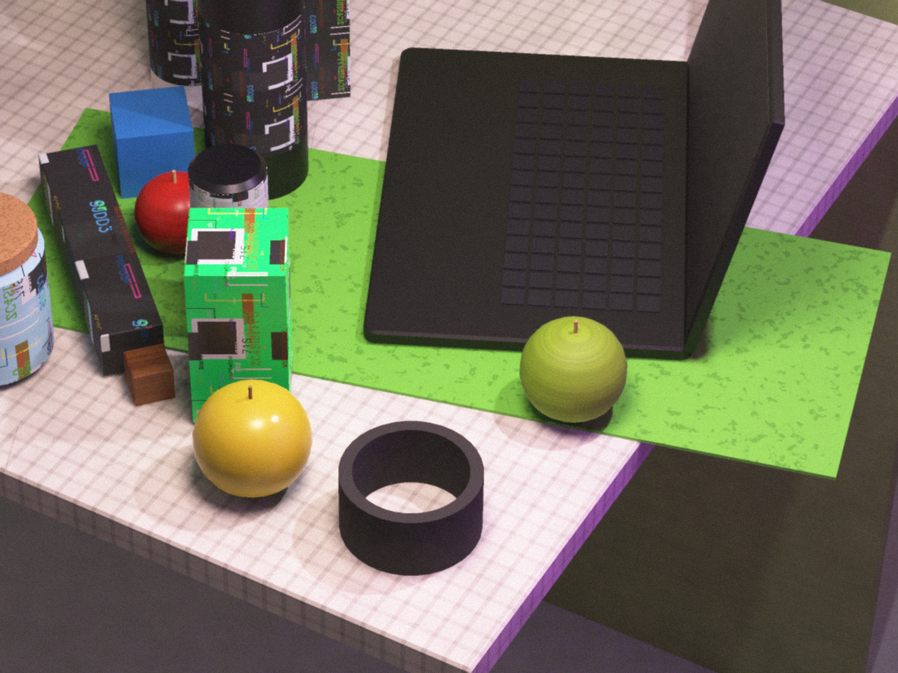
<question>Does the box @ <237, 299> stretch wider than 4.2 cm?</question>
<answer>yes</answer>
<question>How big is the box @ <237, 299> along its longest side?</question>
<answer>11 cm</answer>
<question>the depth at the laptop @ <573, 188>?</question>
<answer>211 cm</answer>
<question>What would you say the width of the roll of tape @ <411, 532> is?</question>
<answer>9 cm</answer>
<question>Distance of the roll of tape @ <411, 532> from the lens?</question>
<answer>181 cm</answer>
